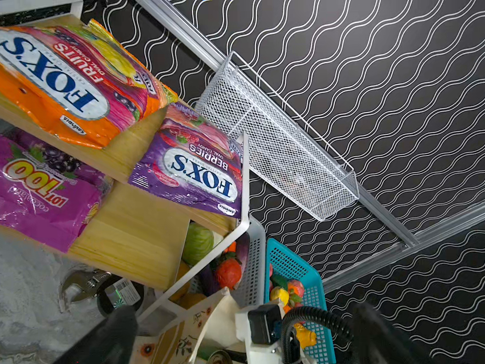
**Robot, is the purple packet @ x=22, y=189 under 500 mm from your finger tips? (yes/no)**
yes

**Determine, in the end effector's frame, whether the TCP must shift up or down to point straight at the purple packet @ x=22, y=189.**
down

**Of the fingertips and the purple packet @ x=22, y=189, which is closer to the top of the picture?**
the purple packet @ x=22, y=189

